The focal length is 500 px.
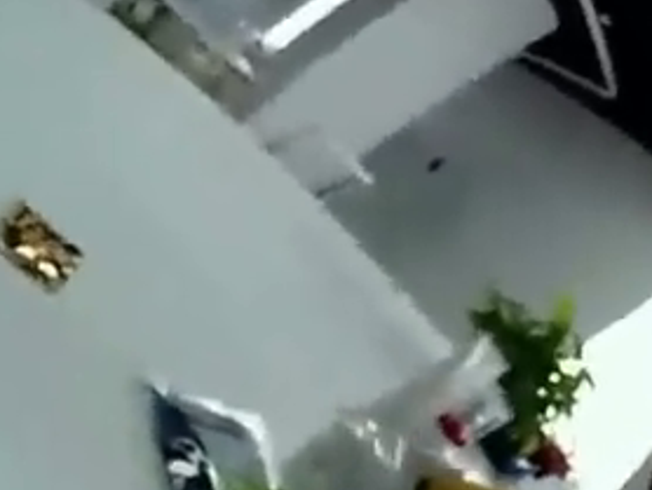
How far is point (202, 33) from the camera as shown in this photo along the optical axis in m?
2.251

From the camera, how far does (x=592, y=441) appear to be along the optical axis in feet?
6.922

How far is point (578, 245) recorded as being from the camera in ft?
8.873

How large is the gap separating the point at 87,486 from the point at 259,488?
141mm

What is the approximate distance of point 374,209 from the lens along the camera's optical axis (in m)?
3.564

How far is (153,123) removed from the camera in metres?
0.664

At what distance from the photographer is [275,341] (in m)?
0.516

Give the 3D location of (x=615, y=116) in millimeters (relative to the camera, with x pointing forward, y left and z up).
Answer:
(3008, -2004, 1027)

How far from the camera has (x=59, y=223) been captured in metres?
0.333

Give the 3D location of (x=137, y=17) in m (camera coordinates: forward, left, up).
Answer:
(3.960, 1.617, 2.164)

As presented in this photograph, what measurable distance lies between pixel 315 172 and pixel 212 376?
1.169 meters

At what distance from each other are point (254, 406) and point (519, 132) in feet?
11.127

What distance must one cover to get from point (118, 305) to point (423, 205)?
3159mm

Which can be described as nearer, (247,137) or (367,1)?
(247,137)

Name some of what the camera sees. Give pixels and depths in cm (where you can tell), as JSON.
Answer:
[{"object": "clear bottles", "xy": [402, 444]}, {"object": "sachet", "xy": [202, 481], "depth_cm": 27.0}, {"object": "small gold packet", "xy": [34, 245], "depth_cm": 29.2}, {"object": "green plant", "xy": [531, 366], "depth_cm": 102.5}]

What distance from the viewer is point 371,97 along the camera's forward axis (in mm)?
2872

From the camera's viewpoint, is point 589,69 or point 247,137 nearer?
point 247,137

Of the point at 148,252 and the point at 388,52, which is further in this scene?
the point at 388,52
